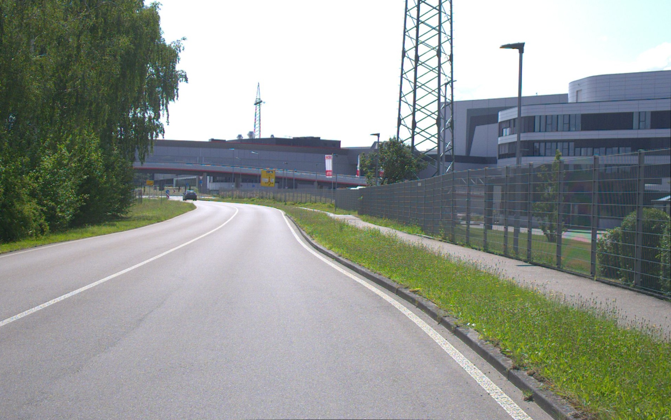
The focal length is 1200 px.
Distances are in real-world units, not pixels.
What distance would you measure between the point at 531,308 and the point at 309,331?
2.55m

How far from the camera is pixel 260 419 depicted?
26.7ft

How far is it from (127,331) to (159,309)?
2.55 metres

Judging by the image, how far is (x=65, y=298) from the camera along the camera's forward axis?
56.6ft

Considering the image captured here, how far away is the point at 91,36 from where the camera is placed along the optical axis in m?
48.0

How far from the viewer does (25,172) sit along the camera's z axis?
118 ft

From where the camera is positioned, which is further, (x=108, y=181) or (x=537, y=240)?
(x=108, y=181)

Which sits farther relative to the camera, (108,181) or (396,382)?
(108,181)

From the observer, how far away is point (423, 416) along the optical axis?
27.0 feet

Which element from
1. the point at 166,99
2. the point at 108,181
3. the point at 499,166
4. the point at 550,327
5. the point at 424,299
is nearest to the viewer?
the point at 550,327

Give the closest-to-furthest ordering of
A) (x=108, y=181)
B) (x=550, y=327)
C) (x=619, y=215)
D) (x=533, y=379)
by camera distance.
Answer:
(x=533, y=379), (x=550, y=327), (x=619, y=215), (x=108, y=181)

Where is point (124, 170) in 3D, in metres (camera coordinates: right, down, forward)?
(-9.59, -1.60, 54.95)

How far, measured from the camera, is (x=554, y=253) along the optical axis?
24165mm

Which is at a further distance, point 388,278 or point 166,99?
point 166,99

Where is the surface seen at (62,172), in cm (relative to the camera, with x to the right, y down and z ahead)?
(-919, -112, 4057)

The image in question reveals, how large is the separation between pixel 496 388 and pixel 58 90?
40408mm

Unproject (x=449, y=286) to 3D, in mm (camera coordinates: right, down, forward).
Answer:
(1647, 1143, 17014)

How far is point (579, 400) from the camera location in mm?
7927

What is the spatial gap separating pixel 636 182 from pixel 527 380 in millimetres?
10225

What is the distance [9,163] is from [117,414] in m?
27.7

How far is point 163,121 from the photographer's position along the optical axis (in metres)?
70.6

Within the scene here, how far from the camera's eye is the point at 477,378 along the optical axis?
9.80 meters

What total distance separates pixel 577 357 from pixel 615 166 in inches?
441
